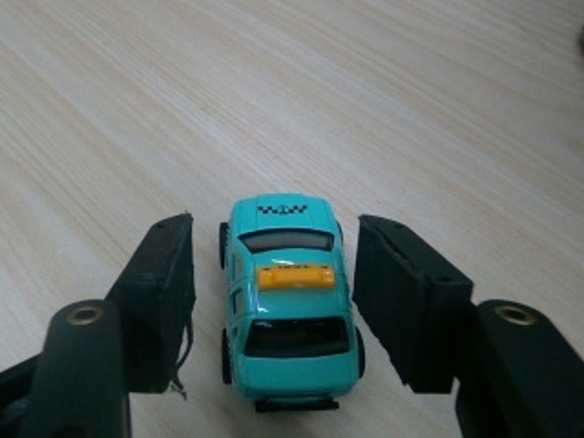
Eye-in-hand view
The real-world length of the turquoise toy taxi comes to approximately 6.5 centimetres.
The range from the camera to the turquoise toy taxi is 10.6 centimetres.
